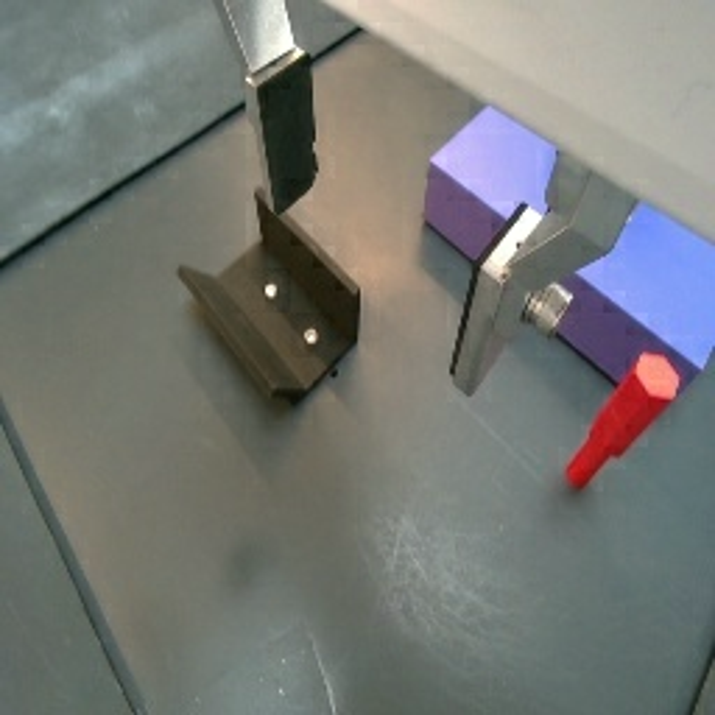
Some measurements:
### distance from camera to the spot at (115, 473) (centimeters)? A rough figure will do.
Roughly 31 centimetres

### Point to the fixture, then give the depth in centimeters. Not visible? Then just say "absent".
(280, 314), 36 centimetres

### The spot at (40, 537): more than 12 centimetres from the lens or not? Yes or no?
Yes

